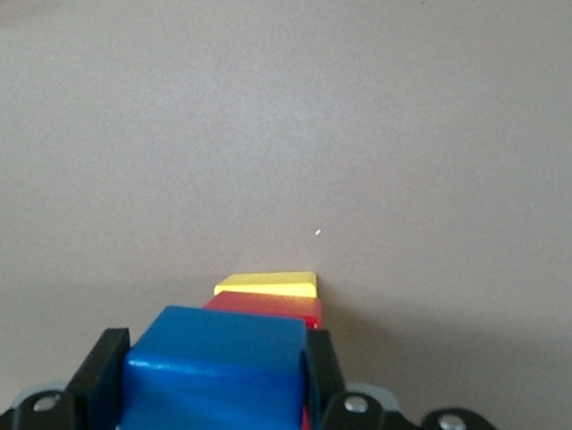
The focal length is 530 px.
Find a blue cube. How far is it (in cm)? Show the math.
Pixel: (212, 396)
Edges: (122, 396), (302, 410)
Size in the image = sqrt((302 - 122)**2 + (410 - 396)**2) = 181 px
Physical size ~ 4.7 cm
Distance from the camera = focal length * physical size / size in the image = 530 * 4.7 / 181 = 13.8 cm
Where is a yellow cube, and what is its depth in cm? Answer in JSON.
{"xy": [266, 283], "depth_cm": 27.6}
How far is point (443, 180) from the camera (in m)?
0.30
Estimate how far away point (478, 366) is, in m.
0.29
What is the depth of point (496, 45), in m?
0.30
